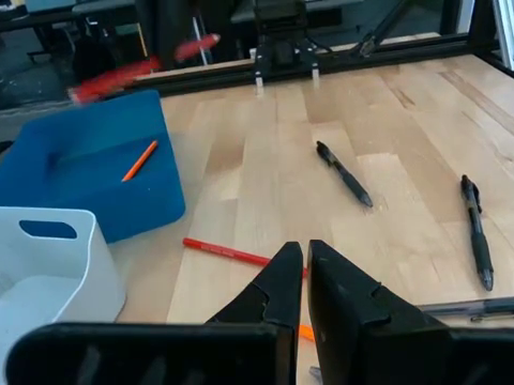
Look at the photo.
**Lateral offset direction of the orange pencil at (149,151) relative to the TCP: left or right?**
left

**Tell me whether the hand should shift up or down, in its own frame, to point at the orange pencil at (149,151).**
down

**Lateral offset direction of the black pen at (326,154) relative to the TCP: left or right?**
right

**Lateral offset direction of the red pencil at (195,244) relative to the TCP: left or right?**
left

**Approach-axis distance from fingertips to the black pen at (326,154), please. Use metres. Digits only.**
0.314

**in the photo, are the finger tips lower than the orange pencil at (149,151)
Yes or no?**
Yes

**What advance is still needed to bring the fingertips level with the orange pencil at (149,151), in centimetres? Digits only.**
37.6

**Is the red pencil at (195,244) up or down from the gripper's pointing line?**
down

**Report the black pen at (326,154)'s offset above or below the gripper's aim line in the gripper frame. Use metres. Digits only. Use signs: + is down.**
0.040

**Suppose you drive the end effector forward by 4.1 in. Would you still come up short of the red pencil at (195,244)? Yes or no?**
Yes

